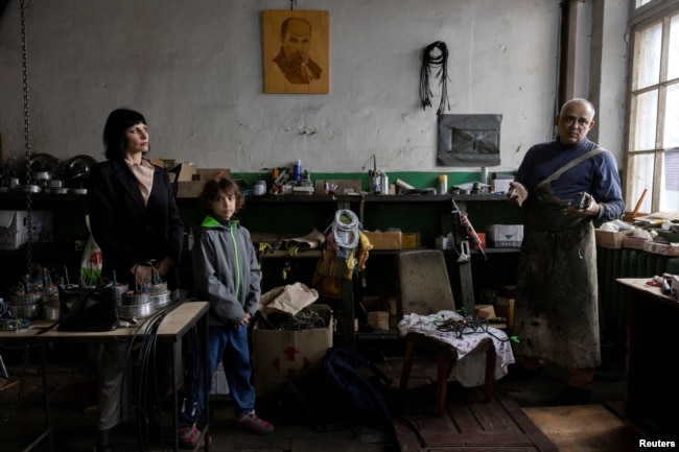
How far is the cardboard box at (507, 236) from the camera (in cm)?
409.4
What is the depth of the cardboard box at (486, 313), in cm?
403.1
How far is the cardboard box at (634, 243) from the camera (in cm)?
356.4
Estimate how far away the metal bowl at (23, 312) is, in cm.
201.8
